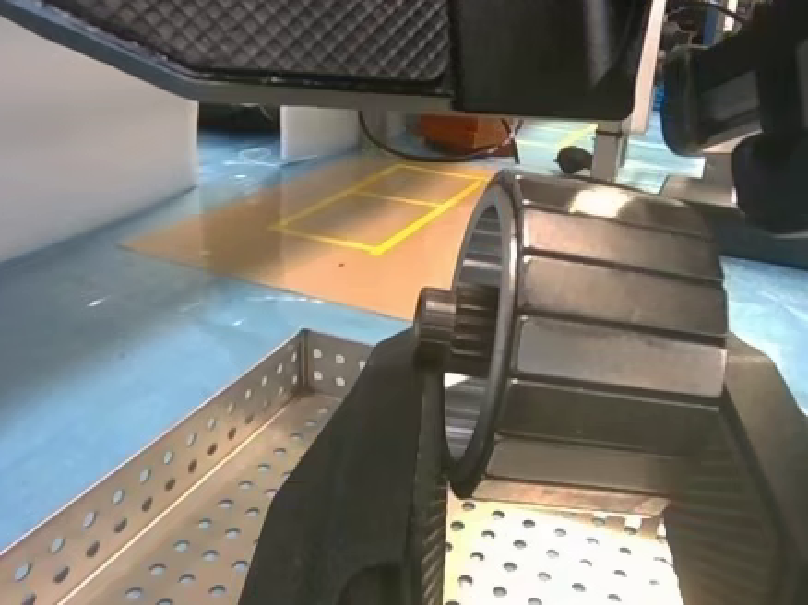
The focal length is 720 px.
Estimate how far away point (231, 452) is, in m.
0.356
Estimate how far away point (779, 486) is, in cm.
6.4
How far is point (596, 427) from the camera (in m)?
0.071
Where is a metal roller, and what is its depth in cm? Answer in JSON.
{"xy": [587, 358], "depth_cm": 7.0}
